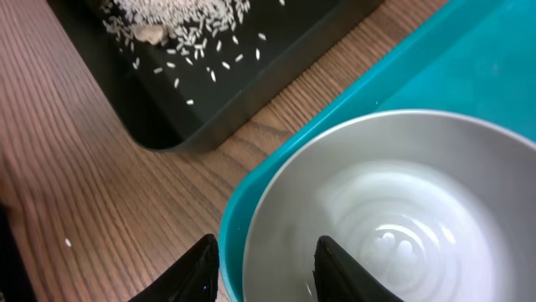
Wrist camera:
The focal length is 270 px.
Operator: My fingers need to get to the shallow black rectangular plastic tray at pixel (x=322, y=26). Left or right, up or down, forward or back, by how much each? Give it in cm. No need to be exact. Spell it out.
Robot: three centimetres to the right, seven centimetres up, eight centimetres forward
